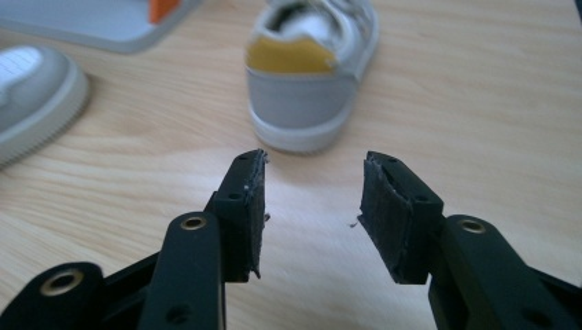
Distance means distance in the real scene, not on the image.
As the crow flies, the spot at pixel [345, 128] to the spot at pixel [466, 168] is 7.3 cm.
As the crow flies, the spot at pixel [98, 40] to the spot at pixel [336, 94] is 22.6 cm.
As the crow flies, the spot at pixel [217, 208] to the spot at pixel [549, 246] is 15.9 cm.
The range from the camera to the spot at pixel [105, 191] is 17.2 cm.
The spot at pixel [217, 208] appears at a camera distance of 7.5 cm.
